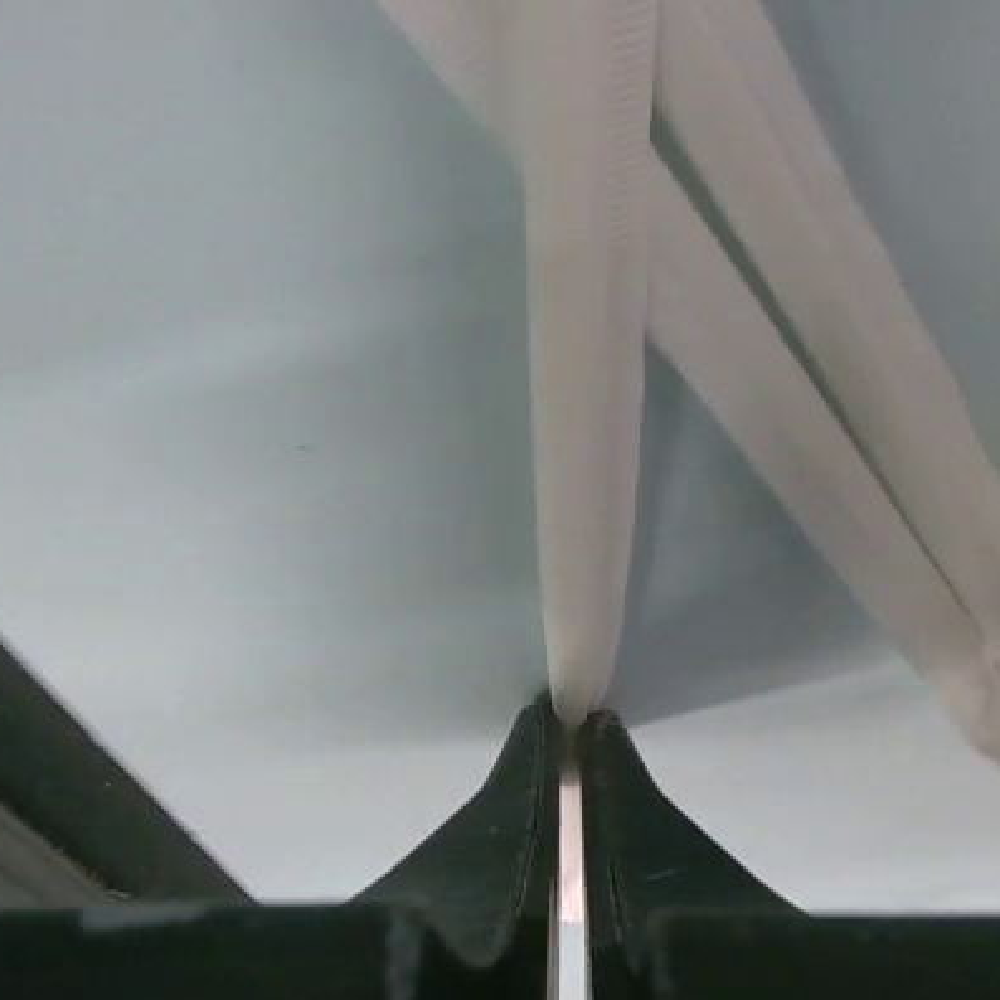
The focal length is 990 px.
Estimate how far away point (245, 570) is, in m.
0.121
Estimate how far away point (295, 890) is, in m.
0.181
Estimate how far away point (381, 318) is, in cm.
9.6
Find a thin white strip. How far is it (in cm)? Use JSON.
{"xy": [731, 99], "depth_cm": 8.4}
